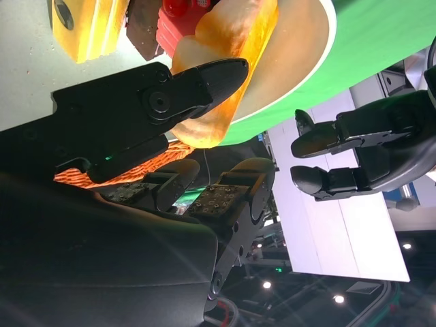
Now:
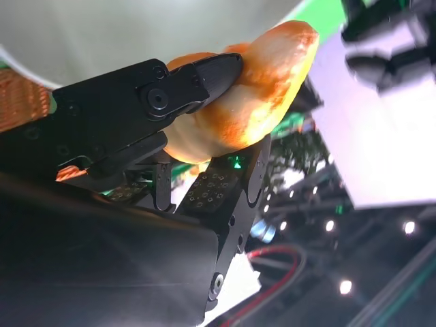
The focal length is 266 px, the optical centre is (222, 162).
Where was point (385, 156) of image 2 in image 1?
[326, 226]
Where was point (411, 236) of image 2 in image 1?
[340, 307]
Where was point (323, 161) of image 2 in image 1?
[271, 219]
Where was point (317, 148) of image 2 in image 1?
[268, 205]
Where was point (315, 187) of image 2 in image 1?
[260, 242]
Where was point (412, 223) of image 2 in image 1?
[341, 297]
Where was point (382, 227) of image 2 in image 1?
[315, 295]
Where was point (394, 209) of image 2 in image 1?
[328, 278]
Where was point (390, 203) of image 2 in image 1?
[325, 272]
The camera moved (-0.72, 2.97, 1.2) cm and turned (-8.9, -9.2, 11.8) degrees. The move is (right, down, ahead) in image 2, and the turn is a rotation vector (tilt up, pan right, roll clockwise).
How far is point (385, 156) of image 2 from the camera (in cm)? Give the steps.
In image 1: (326, 226)
Lens distortion: small
Without the rotation = (326, 226) rotated by (8.9, 9.2, -11.8) degrees = (384, 159)
Disparity in y = 159 - 156 = 3 px, too small to triangulate
Depth by eye ≈ 215.8 cm
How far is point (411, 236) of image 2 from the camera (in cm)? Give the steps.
In image 1: (340, 307)
Lens distortion: small
Without the rotation = (340, 307) rotated by (8.9, 9.2, -11.8) degrees = (410, 237)
Disparity in x = 410 - 411 = -1 px, too small to triangulate
Depth by eye ≈ 312.2 cm
